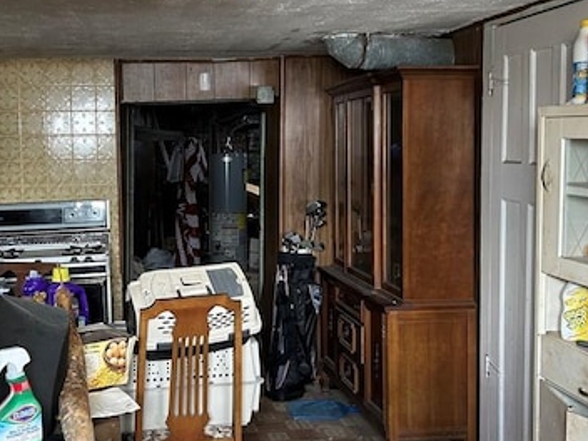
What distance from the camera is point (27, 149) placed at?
4699 millimetres

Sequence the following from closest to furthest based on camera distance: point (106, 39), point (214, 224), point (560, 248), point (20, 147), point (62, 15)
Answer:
point (560, 248)
point (62, 15)
point (106, 39)
point (20, 147)
point (214, 224)

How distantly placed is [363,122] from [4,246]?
2.50m

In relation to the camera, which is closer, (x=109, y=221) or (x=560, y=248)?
(x=560, y=248)

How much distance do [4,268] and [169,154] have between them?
13.9 feet

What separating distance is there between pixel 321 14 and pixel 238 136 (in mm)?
3851

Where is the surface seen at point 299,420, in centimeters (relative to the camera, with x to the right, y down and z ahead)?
(2, 116, 424)

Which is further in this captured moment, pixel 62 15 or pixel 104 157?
pixel 104 157

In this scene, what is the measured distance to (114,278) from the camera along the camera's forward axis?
15.9 ft

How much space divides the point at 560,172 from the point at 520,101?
846 mm

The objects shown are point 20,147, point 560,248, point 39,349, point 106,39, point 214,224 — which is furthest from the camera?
point 214,224

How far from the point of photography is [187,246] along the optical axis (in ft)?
24.0

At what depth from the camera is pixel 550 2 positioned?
2926 millimetres

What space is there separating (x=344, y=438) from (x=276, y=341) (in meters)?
0.74

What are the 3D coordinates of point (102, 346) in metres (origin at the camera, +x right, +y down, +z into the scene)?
(-0.59, 0.39, 2.16)

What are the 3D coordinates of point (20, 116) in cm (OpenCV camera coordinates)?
(-186, -71, 466)

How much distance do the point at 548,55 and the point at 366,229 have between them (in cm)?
145

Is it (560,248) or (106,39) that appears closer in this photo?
(560,248)

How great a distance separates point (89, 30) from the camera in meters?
3.38

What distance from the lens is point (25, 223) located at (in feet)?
15.4

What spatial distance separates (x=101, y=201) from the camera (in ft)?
15.8

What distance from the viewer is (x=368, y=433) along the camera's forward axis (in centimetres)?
408

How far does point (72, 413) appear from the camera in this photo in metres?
1.74
